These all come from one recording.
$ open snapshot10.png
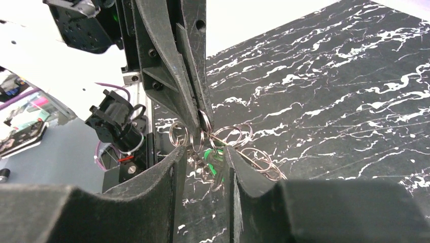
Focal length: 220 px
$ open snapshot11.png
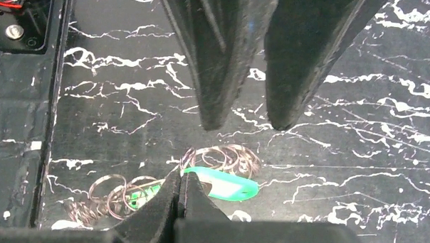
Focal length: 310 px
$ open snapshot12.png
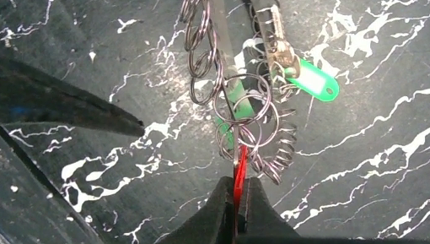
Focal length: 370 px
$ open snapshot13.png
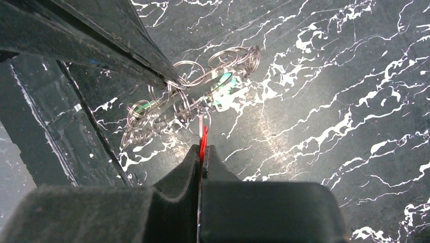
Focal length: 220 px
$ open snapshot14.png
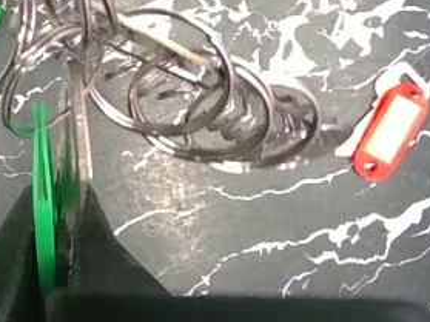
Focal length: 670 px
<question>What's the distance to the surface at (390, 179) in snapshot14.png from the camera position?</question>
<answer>The range from the camera to the surface at (390, 179) in snapshot14.png is 13.5 inches.</answer>
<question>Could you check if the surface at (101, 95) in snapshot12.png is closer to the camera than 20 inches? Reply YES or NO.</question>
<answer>YES</answer>
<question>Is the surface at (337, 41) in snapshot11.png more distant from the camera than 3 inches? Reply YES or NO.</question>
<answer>YES</answer>
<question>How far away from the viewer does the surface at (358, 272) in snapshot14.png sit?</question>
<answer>The surface at (358, 272) in snapshot14.png is at a depth of 13.7 inches.</answer>
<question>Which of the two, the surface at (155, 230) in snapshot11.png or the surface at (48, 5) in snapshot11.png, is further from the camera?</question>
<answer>From the camera's viewpoint, the farther of the surface at (155, 230) in snapshot11.png and the surface at (48, 5) in snapshot11.png is the surface at (48, 5) in snapshot11.png.</answer>
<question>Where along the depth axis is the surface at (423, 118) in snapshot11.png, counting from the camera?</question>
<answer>The surface at (423, 118) in snapshot11.png is at a depth of 17.2 inches.</answer>
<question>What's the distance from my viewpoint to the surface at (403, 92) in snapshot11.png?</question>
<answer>The surface at (403, 92) in snapshot11.png has a depth from the camera of 17.7 inches.</answer>
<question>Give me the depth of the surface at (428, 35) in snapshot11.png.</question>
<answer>The surface at (428, 35) in snapshot11.png sits 20.0 inches from the camera.</answer>
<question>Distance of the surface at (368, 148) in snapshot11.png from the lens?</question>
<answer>The depth of the surface at (368, 148) in snapshot11.png is 15.7 inches.</answer>
